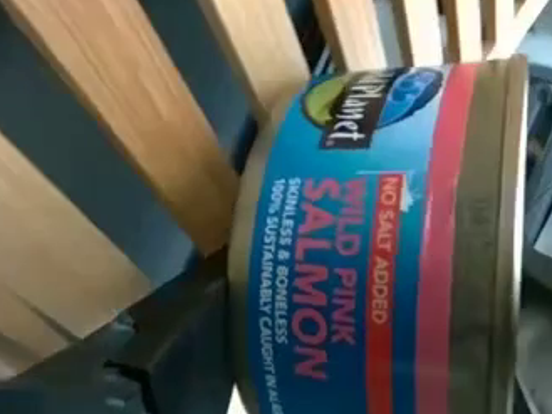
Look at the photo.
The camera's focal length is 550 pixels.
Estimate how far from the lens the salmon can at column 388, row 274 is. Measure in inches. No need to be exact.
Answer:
The camera is separated from the salmon can at column 388, row 274 by 3 inches.
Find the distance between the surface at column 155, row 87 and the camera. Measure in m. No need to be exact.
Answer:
The camera sees the surface at column 155, row 87 at a depth of 0.09 meters.
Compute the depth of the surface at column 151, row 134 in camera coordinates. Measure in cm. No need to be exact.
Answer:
From the lens, the surface at column 151, row 134 is about 9 centimeters away.
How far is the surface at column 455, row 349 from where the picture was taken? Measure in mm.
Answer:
The z-distance from the camera to the surface at column 455, row 349 is 79 millimeters.
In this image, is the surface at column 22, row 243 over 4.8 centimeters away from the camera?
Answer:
Yes
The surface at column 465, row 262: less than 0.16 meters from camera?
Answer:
Yes
